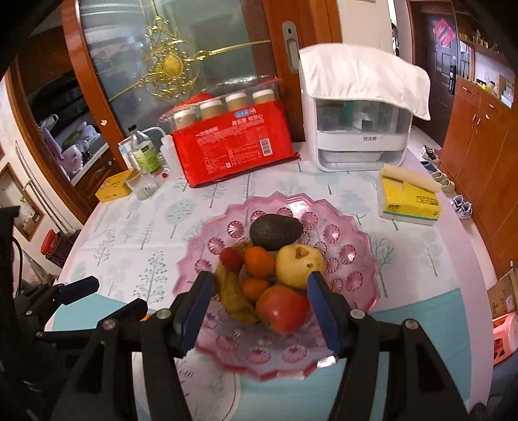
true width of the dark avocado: 2 in
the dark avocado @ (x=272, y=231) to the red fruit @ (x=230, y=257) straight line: 3 in
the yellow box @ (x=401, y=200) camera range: 12 in
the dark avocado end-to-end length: 3 in
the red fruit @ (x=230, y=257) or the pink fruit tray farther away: the red fruit
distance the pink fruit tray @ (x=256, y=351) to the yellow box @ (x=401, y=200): 14 in
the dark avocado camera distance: 11 in
